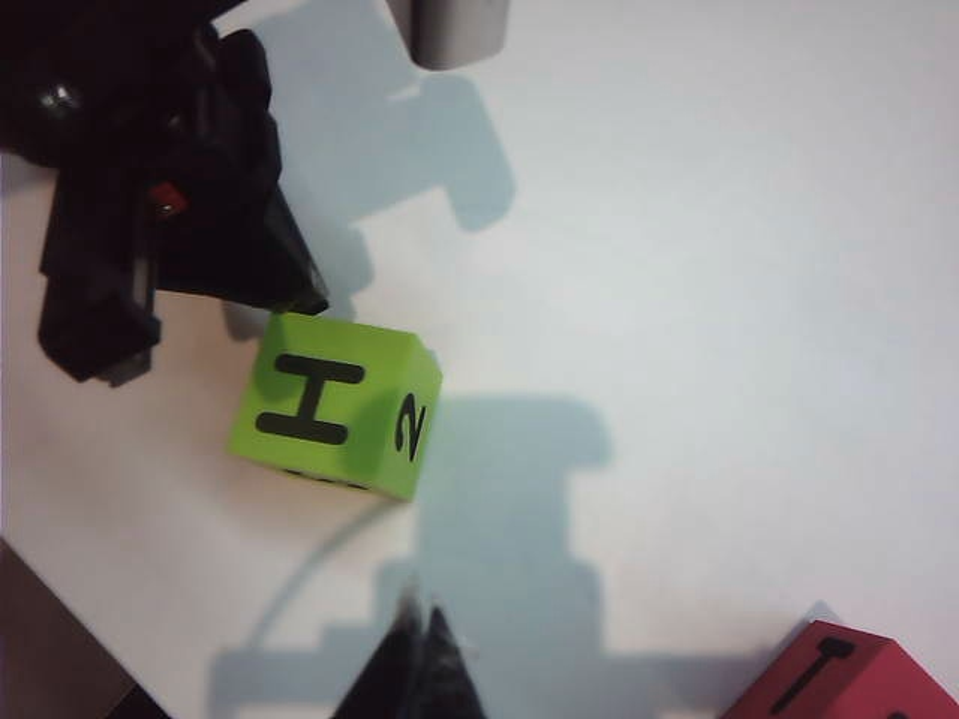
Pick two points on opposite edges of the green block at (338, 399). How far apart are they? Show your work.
Actual size ≈ 5.0 cm
Endpoints: (319, 477), (357, 324)
Size in the image = √((357 - 319)² + (477 - 324)²) = 158 px
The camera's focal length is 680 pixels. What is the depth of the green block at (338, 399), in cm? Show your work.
Depth = focal length × actual size / size in the image = 680 × 5.0 / 158 = 21.5 cm
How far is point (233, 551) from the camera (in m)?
0.254
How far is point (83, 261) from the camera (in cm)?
12.1
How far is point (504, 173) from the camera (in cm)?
29.8
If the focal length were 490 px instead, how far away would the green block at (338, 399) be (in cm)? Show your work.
Depth = focal length × actual size / size in the image = 490 × 5.0 / 158 = 15.5 cm
